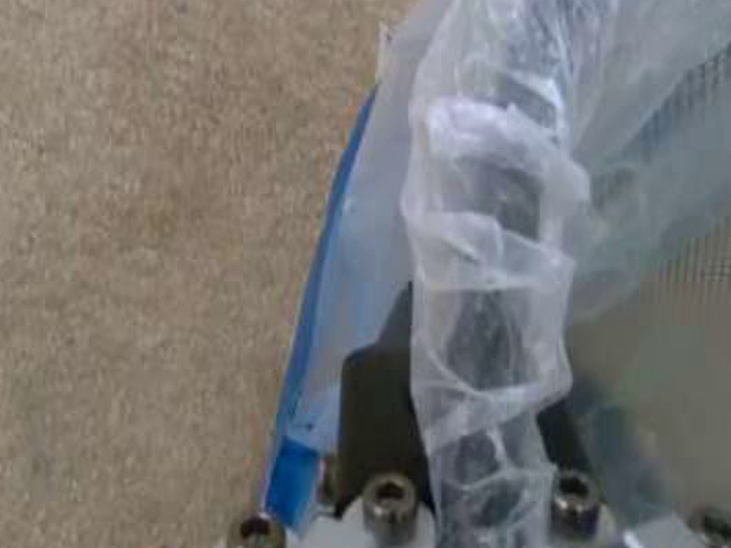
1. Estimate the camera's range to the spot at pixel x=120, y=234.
Close to 32.6 centimetres.
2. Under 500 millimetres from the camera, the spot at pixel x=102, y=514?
yep
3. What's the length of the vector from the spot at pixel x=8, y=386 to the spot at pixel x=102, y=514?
It comes to 6.0 centimetres.
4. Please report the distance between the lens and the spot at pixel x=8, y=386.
That's 29.8 centimetres.
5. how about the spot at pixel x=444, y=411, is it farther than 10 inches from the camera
nope
